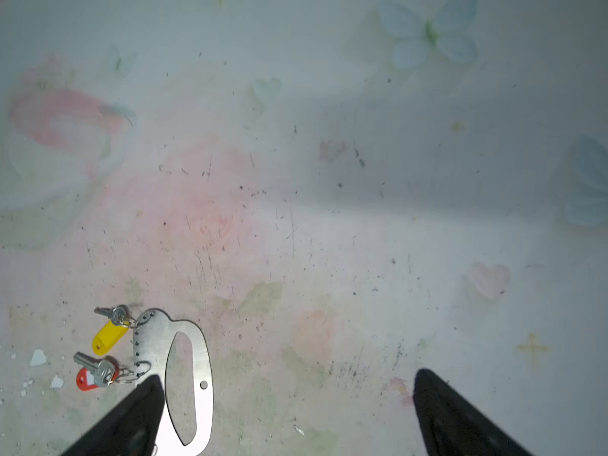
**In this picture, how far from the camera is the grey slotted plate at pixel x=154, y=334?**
about 27.6 centimetres

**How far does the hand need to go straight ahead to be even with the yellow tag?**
about 14.8 centimetres

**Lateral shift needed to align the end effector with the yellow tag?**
left: 18.9 centimetres

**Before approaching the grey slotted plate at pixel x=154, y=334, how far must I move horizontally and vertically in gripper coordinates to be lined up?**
left: 13.9 centimetres, down: 12.3 centimetres

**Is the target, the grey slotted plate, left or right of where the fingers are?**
left

